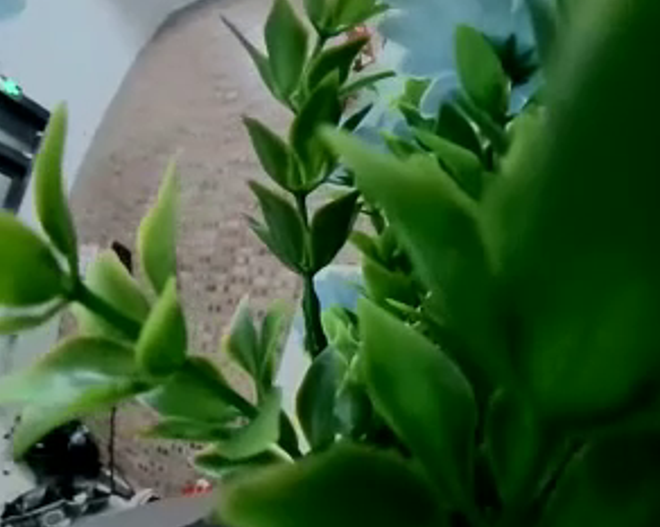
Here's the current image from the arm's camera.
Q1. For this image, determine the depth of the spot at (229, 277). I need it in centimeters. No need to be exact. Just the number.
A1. 224

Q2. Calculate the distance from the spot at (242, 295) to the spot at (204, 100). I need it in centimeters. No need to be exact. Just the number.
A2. 193

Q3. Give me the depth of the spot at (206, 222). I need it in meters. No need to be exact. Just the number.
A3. 2.51

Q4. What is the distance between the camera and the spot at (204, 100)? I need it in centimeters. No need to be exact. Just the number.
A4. 310

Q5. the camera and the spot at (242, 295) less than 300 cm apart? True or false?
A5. true

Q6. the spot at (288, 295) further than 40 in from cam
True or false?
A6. true

